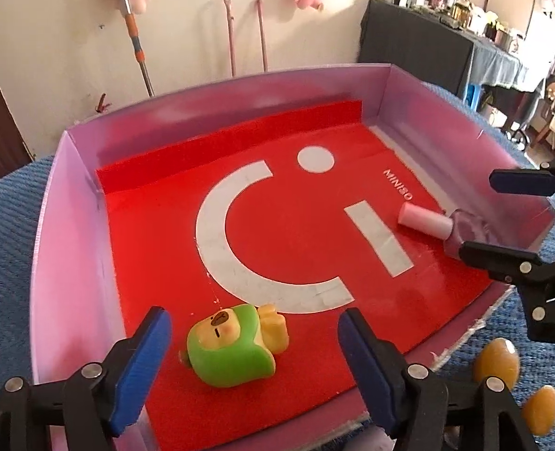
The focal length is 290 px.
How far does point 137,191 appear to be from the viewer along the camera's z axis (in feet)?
0.706

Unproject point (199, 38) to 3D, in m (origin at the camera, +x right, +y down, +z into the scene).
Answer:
(-0.316, -0.810, 1.034)

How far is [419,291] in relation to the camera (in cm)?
17.6

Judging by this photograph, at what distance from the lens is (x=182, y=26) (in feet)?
3.149

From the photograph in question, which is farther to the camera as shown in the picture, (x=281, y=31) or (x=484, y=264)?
(x=281, y=31)

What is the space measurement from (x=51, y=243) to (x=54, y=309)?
3.7 cm

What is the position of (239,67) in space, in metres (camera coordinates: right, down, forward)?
(-0.164, -0.747, 1.217)

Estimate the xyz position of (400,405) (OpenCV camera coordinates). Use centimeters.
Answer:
(3.4, 4.7, 6.2)

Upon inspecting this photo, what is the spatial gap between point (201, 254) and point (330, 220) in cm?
9.4

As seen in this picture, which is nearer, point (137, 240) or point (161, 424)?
point (161, 424)

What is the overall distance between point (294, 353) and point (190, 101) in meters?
0.190

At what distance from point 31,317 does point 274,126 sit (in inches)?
8.95

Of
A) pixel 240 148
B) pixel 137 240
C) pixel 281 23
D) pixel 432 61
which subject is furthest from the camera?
pixel 281 23

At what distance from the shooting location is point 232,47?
1.096 meters

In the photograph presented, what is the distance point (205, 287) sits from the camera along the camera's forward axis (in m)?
0.170

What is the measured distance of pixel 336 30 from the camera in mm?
1247

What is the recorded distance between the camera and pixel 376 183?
0.234 meters

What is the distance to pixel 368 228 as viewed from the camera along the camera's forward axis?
0.675 feet

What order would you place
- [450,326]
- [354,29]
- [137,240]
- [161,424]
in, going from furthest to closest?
[354,29] > [137,240] > [450,326] > [161,424]

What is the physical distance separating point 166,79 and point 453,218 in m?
1.292

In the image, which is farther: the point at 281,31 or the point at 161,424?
the point at 281,31

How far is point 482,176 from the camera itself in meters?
0.206

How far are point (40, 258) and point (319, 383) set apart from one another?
0.154 metres
